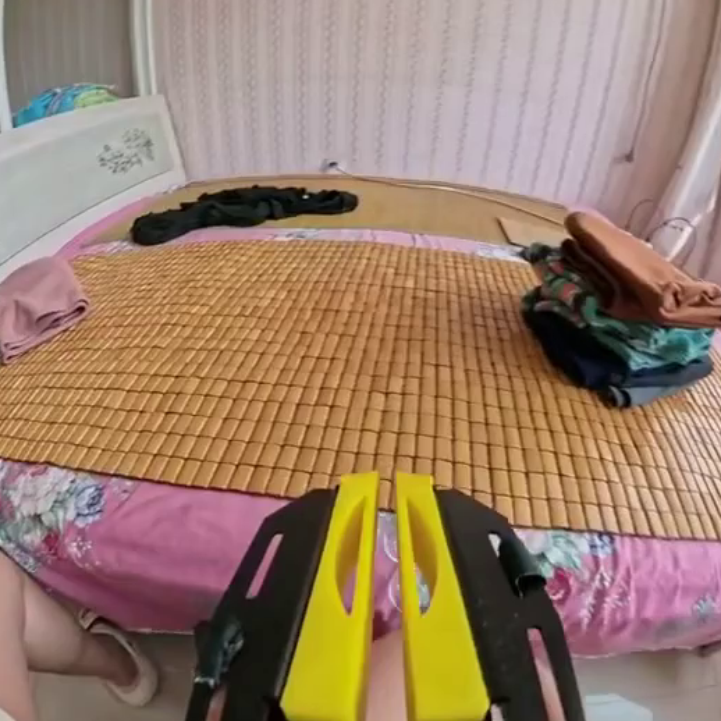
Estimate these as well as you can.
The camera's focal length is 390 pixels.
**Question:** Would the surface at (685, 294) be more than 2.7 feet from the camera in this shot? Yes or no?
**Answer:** No

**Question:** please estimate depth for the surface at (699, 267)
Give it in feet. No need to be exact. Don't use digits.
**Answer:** Five feet

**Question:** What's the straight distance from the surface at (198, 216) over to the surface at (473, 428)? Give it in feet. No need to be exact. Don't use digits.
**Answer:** Four feet

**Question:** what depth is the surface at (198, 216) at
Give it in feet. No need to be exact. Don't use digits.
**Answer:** Four feet

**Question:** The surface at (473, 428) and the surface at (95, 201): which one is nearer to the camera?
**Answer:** The surface at (473, 428)

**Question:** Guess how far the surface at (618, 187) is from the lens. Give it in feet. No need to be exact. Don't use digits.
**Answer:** Five feet

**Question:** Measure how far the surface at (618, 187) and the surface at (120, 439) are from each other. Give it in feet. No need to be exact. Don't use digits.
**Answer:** Seven feet

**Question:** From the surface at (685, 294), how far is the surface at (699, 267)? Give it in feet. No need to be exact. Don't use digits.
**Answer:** Five feet

